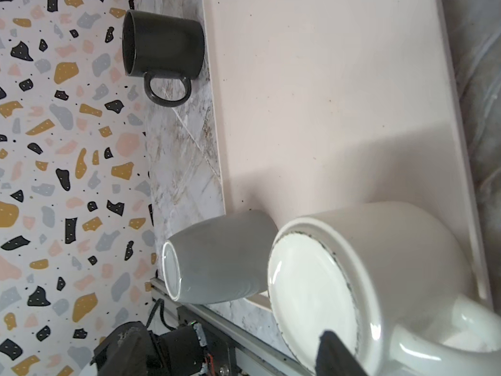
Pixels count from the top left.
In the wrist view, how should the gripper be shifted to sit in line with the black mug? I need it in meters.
Left by 0.084 m / up by 0.033 m

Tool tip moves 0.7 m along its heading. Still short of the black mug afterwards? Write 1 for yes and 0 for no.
0

